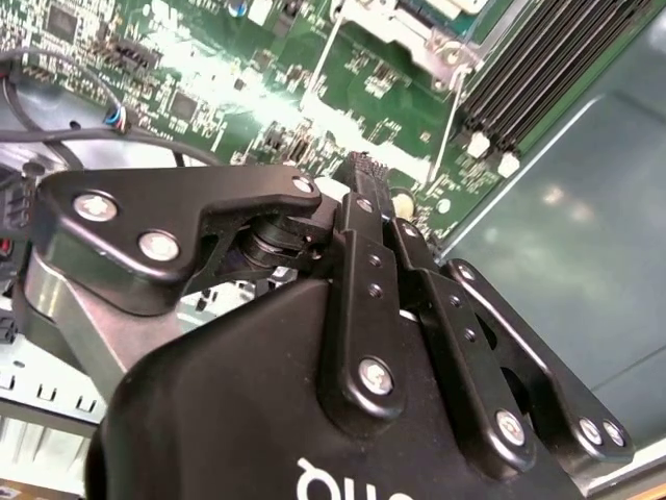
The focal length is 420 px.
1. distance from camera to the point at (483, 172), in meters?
Depth: 0.228m.
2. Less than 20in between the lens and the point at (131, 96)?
Yep
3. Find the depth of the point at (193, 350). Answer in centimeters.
Its depth is about 6.4cm.
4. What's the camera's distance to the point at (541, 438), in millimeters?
Approximately 93mm.
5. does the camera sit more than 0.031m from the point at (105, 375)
Yep
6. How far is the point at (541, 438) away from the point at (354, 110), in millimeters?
They're about 164mm apart.
